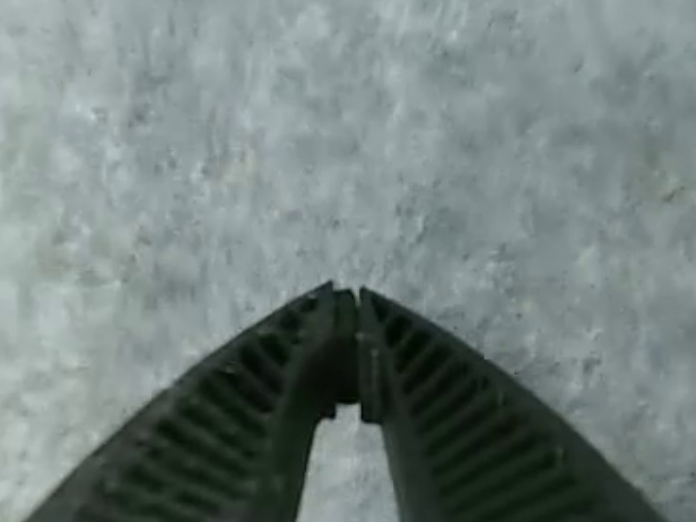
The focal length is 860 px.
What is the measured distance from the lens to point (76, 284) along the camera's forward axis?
14.4 centimetres

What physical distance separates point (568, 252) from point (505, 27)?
0.040 metres

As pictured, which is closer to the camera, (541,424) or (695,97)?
(541,424)

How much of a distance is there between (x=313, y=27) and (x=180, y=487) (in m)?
0.076

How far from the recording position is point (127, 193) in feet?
0.463

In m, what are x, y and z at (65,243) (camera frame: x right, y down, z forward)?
(-0.045, -0.003, 0.143)

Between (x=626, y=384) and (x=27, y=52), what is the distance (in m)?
0.114

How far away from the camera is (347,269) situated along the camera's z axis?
0.145 meters

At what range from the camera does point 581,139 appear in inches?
5.63

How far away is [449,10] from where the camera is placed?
0.453ft

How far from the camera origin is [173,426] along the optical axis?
0.103m

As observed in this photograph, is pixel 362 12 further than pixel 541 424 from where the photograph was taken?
Yes

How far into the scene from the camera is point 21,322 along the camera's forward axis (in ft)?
0.475

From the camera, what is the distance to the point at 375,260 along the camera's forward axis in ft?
0.474

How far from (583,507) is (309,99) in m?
0.078

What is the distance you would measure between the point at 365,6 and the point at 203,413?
0.070 m

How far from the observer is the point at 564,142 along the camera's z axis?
0.469 feet

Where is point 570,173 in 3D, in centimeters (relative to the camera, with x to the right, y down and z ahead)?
(3.8, -1.5, 14.4)

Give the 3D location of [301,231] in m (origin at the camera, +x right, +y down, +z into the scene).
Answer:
(-0.008, -0.005, 0.143)

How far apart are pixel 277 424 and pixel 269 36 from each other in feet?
0.212

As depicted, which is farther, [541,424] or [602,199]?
[602,199]
